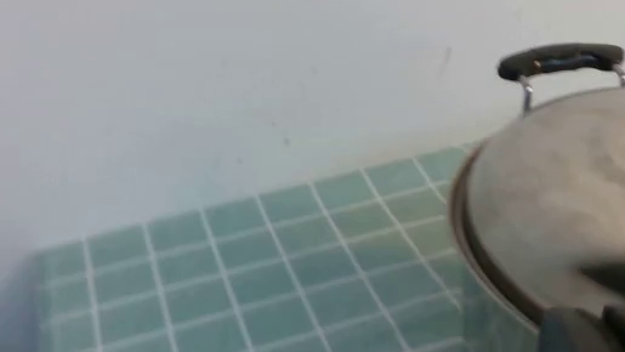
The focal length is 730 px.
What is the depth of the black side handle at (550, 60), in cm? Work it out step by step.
Actual size ≈ 9.1 cm
Endpoints: (498, 66), (624, 53)
Size in pixels = √((624 - 498)² + (66 - 53)²) = 127 px
Depth = focal length · actual size / size in pixels = 730 · 9.1 / 127 = 52.3 cm
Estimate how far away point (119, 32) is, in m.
0.53
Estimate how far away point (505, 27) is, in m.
0.64
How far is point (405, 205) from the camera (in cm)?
62.8
